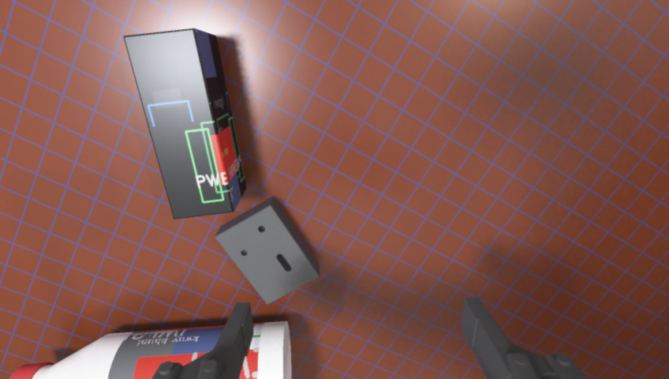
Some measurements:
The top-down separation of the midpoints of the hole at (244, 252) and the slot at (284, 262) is 1 in.
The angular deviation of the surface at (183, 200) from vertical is 90 deg.
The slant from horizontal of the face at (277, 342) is 75 deg.
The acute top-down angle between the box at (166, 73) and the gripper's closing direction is 85 deg.
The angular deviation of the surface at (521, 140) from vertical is 90 deg.
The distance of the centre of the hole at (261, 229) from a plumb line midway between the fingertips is 2 in.
